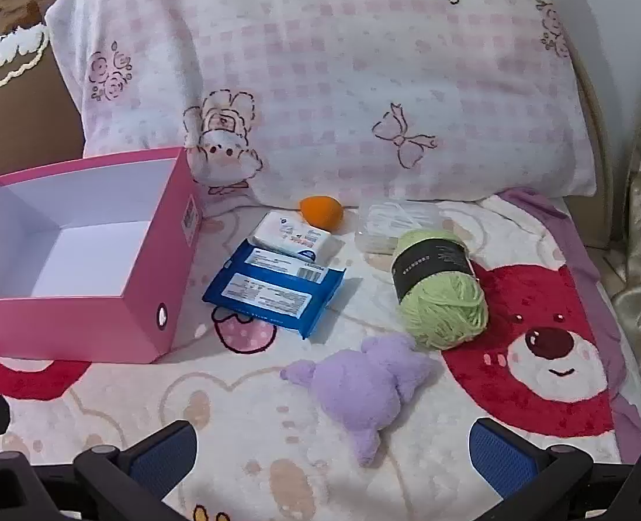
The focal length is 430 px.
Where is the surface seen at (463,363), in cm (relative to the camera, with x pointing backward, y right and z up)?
(-36.8, 12.8, -9.0)

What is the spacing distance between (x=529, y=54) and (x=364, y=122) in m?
0.220

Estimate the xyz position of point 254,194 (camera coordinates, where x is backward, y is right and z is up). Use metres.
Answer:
(-0.510, -0.078, 0.079)

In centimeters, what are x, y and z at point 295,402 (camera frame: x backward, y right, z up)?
(-35.6, -2.1, -11.9)

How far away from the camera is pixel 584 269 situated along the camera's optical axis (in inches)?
17.14

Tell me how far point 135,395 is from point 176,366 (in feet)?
0.158

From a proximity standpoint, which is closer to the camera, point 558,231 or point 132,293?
point 132,293

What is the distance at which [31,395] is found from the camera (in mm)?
359

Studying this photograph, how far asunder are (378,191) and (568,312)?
0.824 feet

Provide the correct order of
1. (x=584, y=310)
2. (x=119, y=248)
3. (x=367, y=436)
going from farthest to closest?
(x=119, y=248), (x=584, y=310), (x=367, y=436)

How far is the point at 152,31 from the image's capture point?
44.2 cm

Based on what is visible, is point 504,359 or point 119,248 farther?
point 119,248

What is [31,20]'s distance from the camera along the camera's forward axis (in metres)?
0.466

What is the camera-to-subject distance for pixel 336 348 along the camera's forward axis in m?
0.389

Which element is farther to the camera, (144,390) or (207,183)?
(207,183)

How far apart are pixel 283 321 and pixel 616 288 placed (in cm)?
66.8

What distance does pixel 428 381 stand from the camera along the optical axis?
361mm

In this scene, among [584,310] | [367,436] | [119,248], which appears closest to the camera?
[367,436]

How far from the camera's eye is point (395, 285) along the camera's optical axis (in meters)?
0.399

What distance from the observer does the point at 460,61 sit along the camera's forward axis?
444mm

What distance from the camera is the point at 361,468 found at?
1.020 feet

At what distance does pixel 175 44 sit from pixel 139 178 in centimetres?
16.5

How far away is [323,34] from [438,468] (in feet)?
1.505
